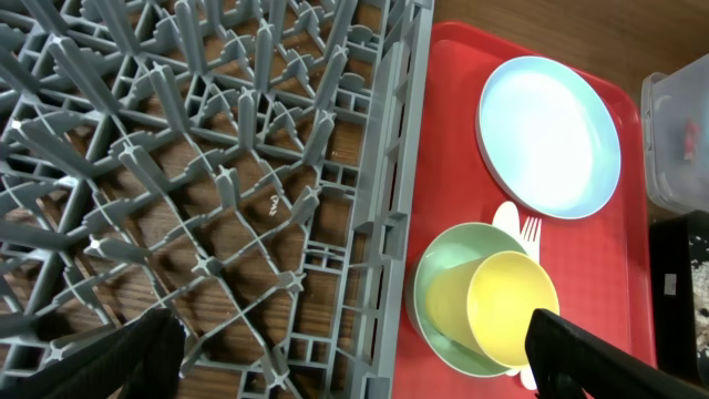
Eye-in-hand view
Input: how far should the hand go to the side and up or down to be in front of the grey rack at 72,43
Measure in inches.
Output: left 6.4 inches / up 2.5 inches
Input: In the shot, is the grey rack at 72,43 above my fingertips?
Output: yes
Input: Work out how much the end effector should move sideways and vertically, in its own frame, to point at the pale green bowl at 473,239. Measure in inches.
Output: right 4.0 inches / down 3.7 inches
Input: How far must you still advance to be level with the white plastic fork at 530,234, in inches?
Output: approximately 9.4 inches
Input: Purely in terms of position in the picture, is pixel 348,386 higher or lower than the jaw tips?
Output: lower
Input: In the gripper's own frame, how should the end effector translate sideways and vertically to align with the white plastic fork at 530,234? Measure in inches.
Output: right 6.9 inches / down 4.6 inches
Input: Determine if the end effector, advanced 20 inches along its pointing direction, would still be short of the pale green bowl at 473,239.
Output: no
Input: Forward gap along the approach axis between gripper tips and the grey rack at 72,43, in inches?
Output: approximately 6.0 inches
